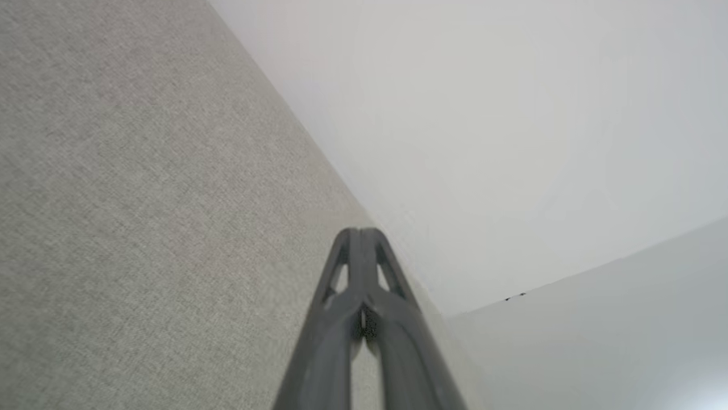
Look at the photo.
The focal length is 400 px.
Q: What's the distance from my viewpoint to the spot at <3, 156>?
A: 16.1 cm
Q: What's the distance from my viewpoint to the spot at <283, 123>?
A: 41.2 cm
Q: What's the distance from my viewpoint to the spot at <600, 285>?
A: 83.7 cm
